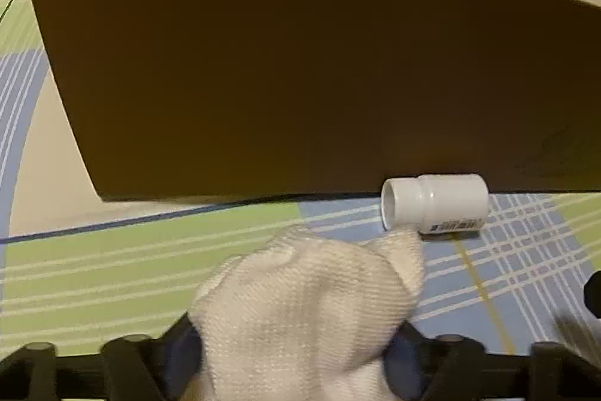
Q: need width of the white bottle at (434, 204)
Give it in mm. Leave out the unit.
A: 28
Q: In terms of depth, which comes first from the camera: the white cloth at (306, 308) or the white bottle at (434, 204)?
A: white cloth
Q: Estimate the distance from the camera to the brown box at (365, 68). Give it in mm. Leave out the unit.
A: 153
